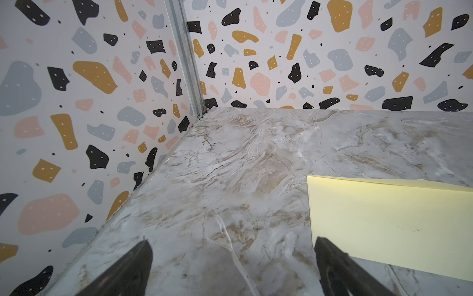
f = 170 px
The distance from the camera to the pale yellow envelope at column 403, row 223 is 7.7 inches.
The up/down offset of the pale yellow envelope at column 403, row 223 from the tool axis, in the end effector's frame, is 2.6 inches down.
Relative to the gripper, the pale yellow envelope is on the right.
